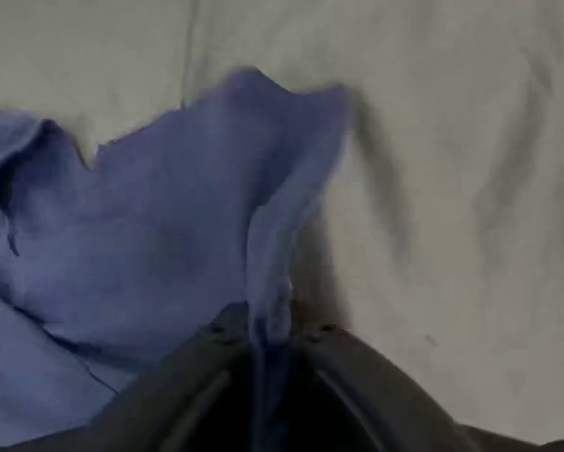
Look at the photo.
- What distance separates the surface at [560, 196] from the camera? Tell me briefly.
- 165 mm, roughly.
- Please estimate how far the surface at [283, 389] lies from the surface at [299, 74]. Tell me briefly.
- They're about 188 mm apart.
- closer to camera: the surface at [76, 251] or the surface at [454, 192]? Tell me briefly.
- It's the surface at [454, 192].
- distance from camera to the surface at [493, 425]? Tell me briefly.
- Close to 141 mm.
